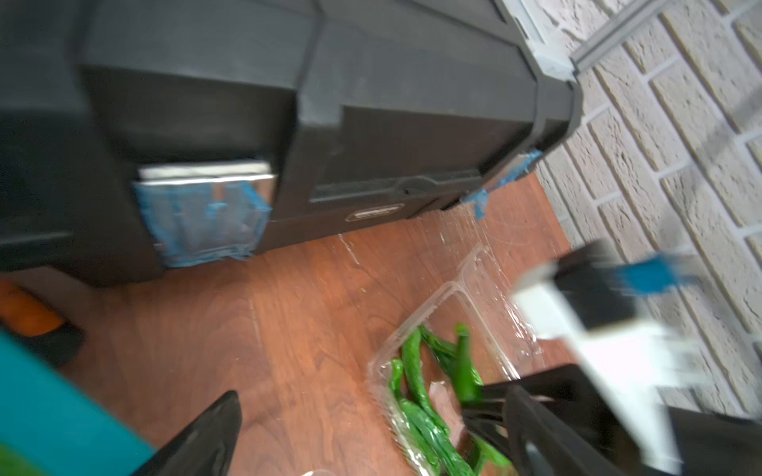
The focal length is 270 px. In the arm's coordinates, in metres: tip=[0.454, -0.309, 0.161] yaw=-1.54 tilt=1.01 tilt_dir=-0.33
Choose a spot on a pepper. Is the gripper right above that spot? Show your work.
Pepper: at (411, 348)
Going straight down, the gripper lands at: (287, 387)
Offset right in the image ≈ 0.116 m
Offset up in the image ≈ 0.031 m
Image right, in the arm's axes = (cos(yaw), sin(yaw)) = (cos(-1.54), sin(-1.54)) = (0.031, -1.000)
Image up, in the arm's axes = (-sin(yaw), cos(yaw)) = (1.000, 0.031)
Move = offset right × image right + offset up × image up = 0.116 × (0.031, -1.000) + 0.031 × (1.000, 0.031) = (0.035, -0.115) m
Goal = tip + move = (0.454, -0.309) + (0.035, -0.115) = (0.489, -0.424) m
Distance to move = √(0.035² + (-0.115)²) = 0.120 m
Lined up (within 0.02 m)? 0.120 ≥ 0.02, so no
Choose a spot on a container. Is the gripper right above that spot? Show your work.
Container: at (472, 301)
Going straight down, the gripper lands at: (287, 387)
Offset right in the image ≈ 0.216 m
Offset up in the image ≈ 0.087 m
Image right, in the arm's axes = (cos(yaw), sin(yaw)) = (cos(-1.54), sin(-1.54)) = (0.031, -1.000)
Image up, in the arm's axes = (-sin(yaw), cos(yaw)) = (1.000, 0.031)
Move = offset right × image right + offset up × image up = 0.216 × (0.031, -1.000) + 0.087 × (1.000, 0.031) = (0.094, -0.213) m
Goal = tip + move = (0.454, -0.309) + (0.094, -0.213) = (0.548, -0.522) m
Distance to move = √(0.094² + (-0.213)²) = 0.233 m
Lined up (within 0.02 m)? 0.233 ≥ 0.02, so no
